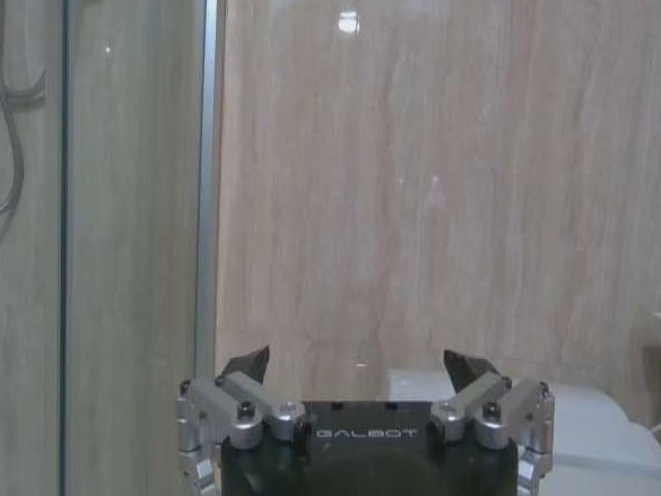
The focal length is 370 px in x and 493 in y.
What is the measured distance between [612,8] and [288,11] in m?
0.704

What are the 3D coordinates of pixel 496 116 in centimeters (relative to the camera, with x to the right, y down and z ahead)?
(35.3, -20.9, 76.9)

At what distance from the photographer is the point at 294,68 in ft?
2.688

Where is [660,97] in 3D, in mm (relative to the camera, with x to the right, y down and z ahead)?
(706, -241, 759)

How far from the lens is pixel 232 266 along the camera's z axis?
84.7 cm

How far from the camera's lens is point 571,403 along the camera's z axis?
634 millimetres

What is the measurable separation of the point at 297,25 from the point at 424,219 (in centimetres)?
42.8

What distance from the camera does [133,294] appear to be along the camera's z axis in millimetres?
792

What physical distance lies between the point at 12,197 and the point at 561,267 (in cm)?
120.4

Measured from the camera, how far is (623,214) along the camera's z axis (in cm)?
76.6

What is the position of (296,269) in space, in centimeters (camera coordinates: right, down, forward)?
(-7.6, 3.6, 82.3)

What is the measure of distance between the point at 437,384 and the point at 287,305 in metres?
0.343

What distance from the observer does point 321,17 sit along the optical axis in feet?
2.666

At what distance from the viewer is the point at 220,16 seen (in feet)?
2.561

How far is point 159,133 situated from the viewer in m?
0.778

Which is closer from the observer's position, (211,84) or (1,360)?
(211,84)

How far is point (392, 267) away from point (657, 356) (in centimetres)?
59.6

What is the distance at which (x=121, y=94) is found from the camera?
30.82 inches

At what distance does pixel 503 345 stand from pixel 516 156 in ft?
1.011
